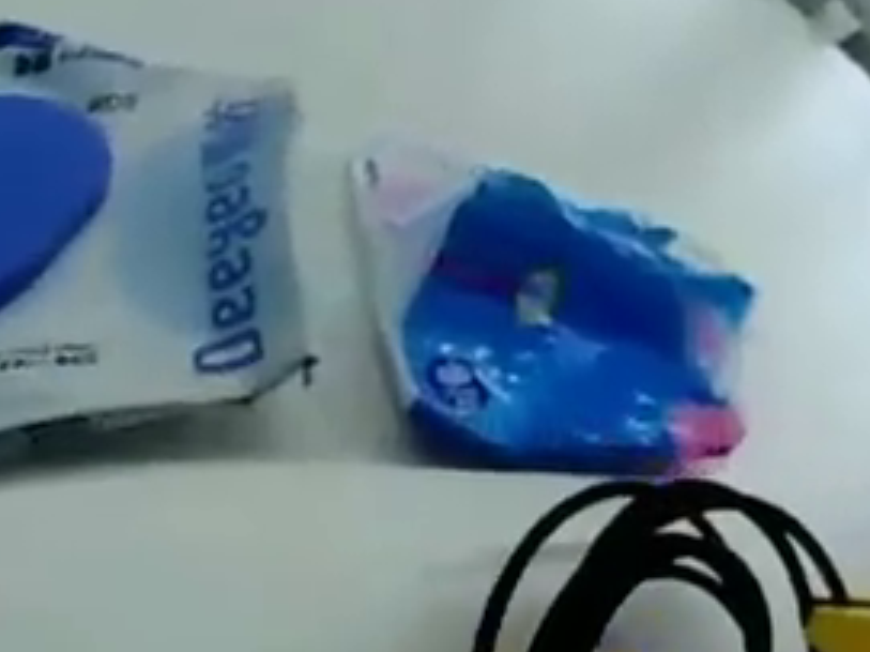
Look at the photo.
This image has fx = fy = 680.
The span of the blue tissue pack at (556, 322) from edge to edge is 7.6 centimeters.
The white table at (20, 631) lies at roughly 9.6 centimeters from the camera.
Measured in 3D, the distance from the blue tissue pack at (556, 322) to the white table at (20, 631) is 16.7 centimeters.
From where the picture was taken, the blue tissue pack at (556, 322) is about 20.9 centimeters away.
